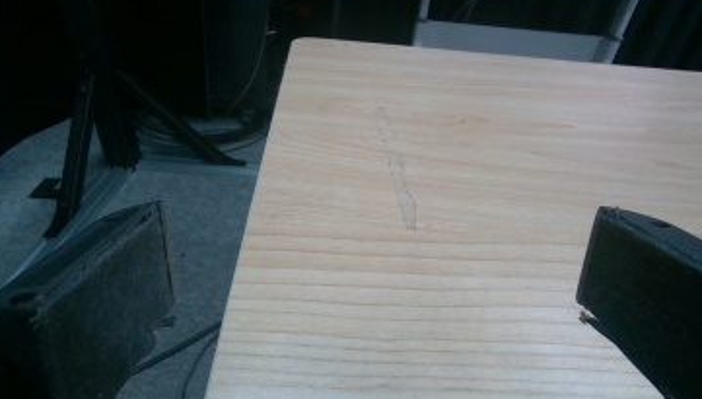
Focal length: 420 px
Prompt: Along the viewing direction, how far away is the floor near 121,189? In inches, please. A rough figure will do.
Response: 47

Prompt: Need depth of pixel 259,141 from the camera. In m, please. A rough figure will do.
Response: 1.49

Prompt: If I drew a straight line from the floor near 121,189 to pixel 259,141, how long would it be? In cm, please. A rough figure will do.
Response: 48

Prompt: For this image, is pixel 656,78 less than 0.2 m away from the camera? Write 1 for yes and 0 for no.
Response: 0

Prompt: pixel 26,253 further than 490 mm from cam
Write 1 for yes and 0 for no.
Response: 1

